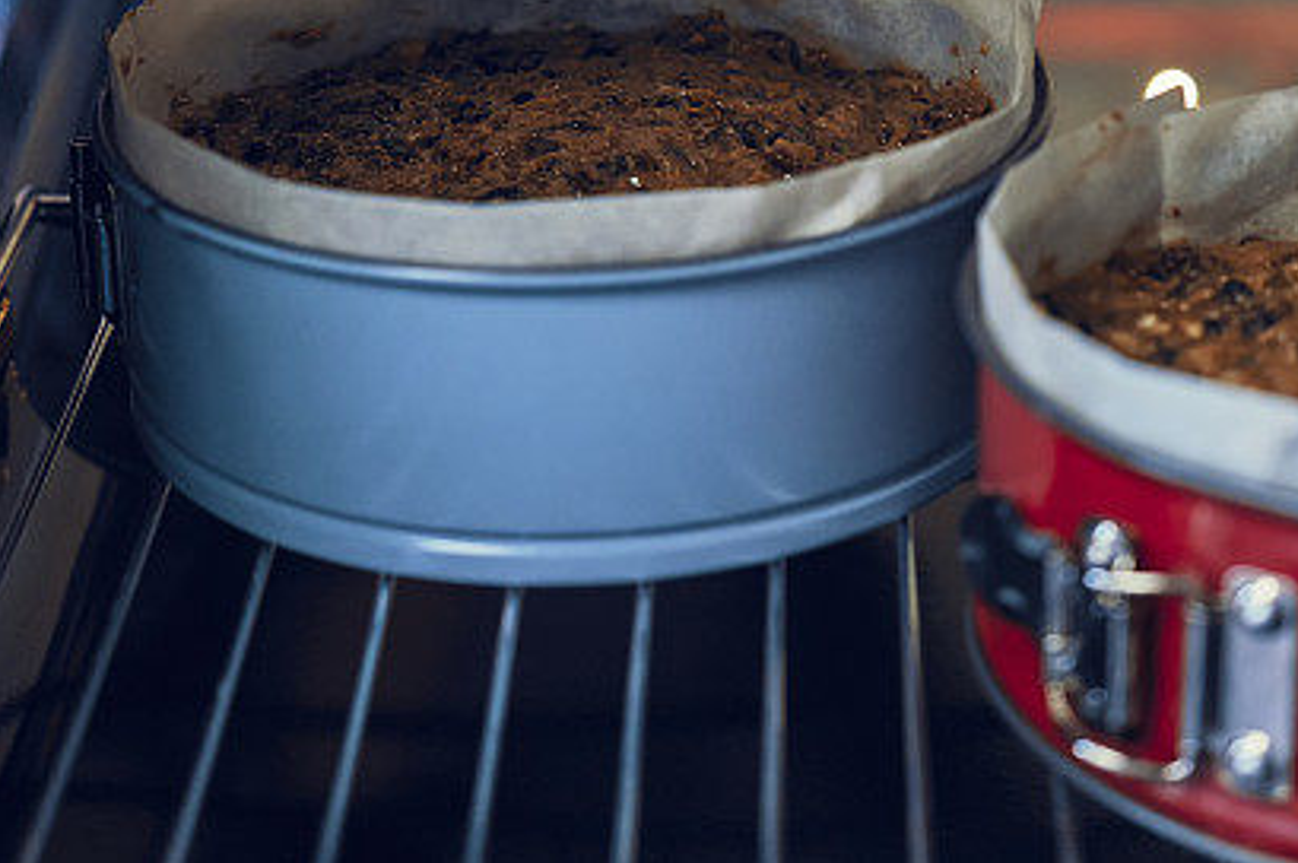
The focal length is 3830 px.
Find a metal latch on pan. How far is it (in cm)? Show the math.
Location: (1125, 655)
Endpoints: (963, 531), (1293, 744)
Size in pixels = sqrt((1293 - 963)**2 + (744 - 531)**2) = 393 px
Real size ~ 8.5 cm
Depth = focal length * real size / size in pixels = 3830 * 8.5 / 393 = 82.8 cm
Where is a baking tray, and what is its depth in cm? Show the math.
Location: (553, 395)
Endpoints: (134, 385), (972, 395)
Size in pixels = sqrt((972 - 134)**2 + (395 - 385)**2) = 838 px
Real size ~ 20.1 cm
Depth = focal length * real size / size in pixels = 3830 * 20.1 / 838 = 91.9 cm
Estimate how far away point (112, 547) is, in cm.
94.8
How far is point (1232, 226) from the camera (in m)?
0.96
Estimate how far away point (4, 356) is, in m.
1.02
